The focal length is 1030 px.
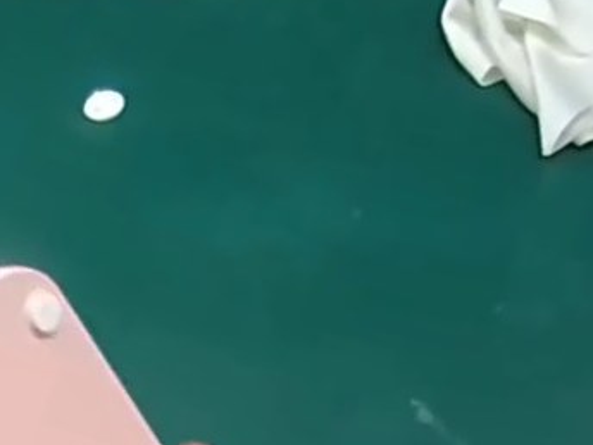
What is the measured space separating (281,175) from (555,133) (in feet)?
0.420

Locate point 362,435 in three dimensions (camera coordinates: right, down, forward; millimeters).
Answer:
(25, 81, 390)

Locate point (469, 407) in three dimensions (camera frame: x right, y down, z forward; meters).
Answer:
(0.067, 0.071, 0.391)

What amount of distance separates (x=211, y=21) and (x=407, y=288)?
20.7 cm

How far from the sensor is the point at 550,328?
0.409m

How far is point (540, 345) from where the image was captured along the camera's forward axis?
1.327 ft

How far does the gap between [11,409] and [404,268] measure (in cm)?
23.5

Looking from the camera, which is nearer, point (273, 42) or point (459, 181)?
point (459, 181)

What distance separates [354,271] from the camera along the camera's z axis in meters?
0.441

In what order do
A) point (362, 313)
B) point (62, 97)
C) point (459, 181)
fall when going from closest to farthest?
point (362, 313), point (459, 181), point (62, 97)

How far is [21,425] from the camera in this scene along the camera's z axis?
0.237m

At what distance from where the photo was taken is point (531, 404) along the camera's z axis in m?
0.387

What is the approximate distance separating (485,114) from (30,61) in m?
0.244

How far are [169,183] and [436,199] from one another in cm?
12.7

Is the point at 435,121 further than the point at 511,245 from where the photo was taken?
Yes

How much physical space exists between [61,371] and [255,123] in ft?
0.911

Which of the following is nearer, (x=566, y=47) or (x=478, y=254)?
(x=478, y=254)

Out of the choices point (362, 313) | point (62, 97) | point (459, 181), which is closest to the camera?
point (362, 313)

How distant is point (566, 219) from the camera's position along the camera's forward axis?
1.465ft

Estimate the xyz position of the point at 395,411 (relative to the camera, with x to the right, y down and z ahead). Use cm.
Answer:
(3.8, 7.3, 39.5)

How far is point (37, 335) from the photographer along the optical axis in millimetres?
240

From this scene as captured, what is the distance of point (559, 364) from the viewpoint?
397mm

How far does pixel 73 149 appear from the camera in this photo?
1.676 ft
